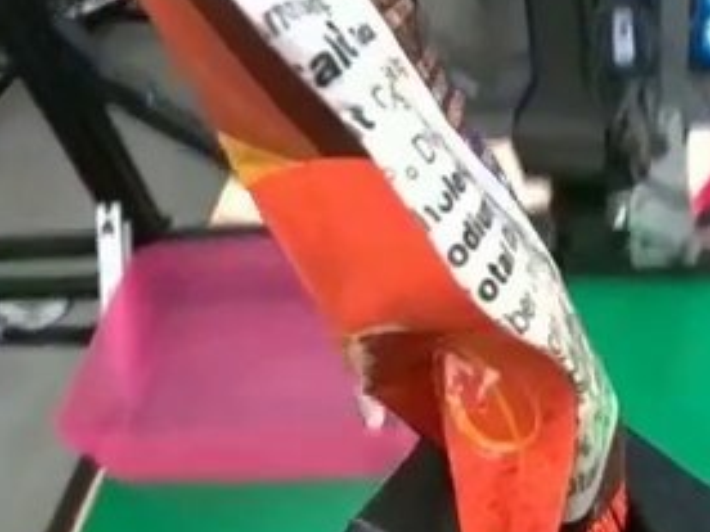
foreground pick, the point at (345, 78) vs the point at (104, 57) = point at (345, 78)
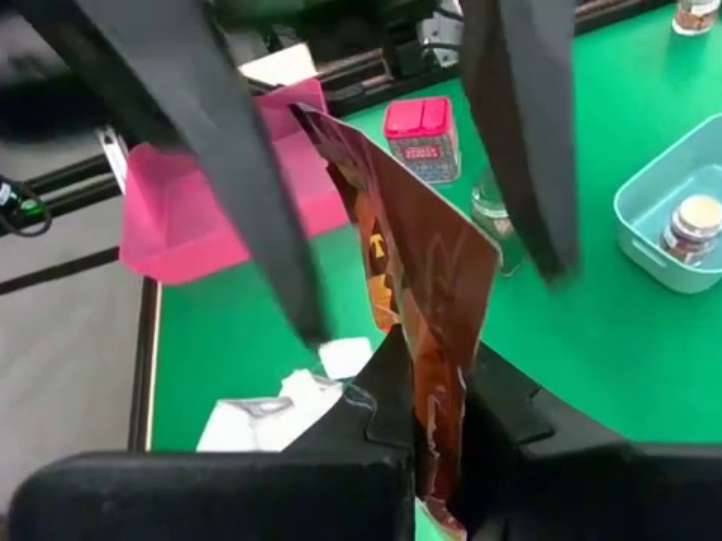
foreground pick, the point at (715, 332) vs the point at (458, 176) = point at (715, 332)
